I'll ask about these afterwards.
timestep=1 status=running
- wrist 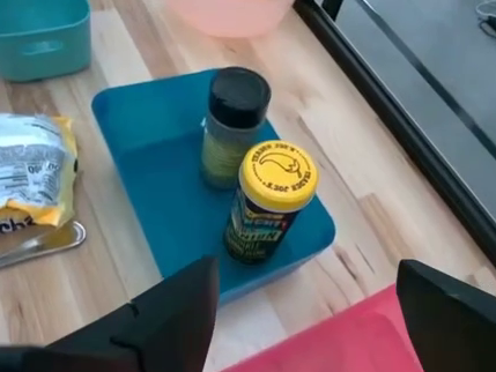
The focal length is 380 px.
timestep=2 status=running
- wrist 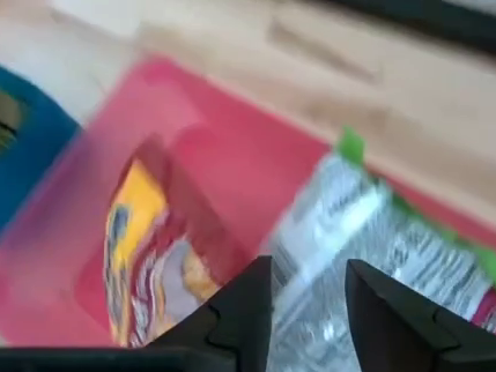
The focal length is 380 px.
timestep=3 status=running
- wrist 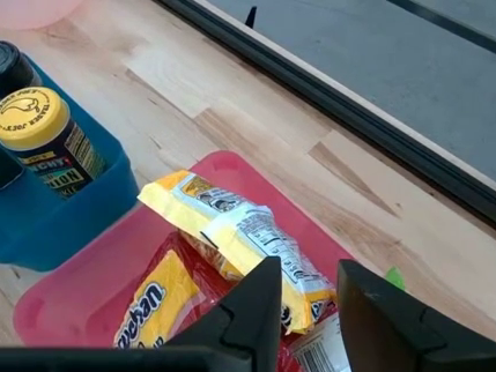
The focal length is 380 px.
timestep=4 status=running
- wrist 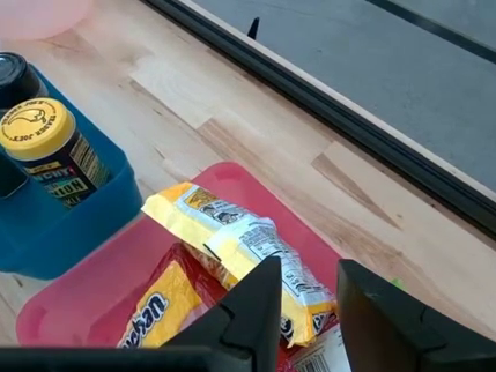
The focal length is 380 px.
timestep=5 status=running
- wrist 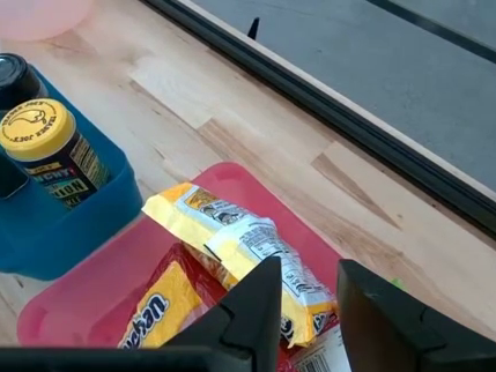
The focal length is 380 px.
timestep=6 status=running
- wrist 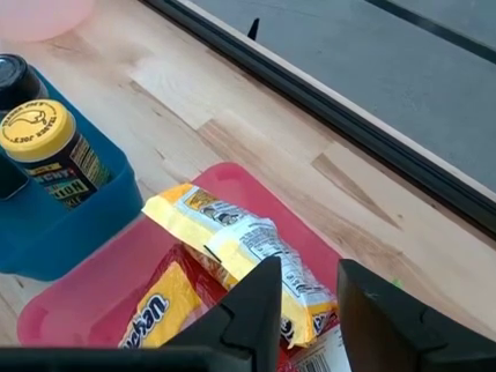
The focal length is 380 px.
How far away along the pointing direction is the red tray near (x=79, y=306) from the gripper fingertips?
approx. 138mm
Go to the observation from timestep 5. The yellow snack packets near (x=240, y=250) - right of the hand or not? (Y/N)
N
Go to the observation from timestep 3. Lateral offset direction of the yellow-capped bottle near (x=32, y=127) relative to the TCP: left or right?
left
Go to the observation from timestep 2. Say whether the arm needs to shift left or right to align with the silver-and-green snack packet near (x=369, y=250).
right
